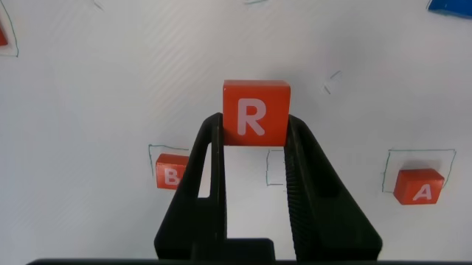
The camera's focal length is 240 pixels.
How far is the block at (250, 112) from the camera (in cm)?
10.3
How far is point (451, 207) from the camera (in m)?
0.232
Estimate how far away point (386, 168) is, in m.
0.216
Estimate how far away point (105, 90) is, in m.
0.197
